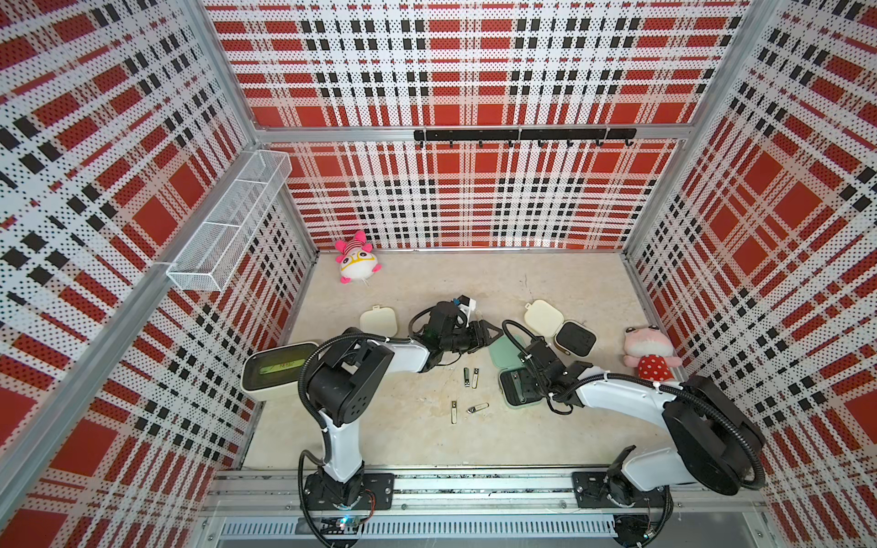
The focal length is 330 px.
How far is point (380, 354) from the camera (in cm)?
52.8
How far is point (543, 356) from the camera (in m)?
0.709
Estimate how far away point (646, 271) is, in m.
1.182
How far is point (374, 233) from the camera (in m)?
1.238
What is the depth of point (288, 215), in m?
1.087
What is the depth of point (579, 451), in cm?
81.0
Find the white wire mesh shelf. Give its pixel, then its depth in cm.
(208, 260), 69.8 cm
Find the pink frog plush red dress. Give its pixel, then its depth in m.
(649, 350), 0.919 m
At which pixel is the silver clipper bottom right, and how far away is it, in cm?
(476, 408), 86.5 cm
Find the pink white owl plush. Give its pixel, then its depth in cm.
(357, 260), 110.4 cm
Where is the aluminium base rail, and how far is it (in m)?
(456, 506), 0.742 m
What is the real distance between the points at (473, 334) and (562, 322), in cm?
33.6
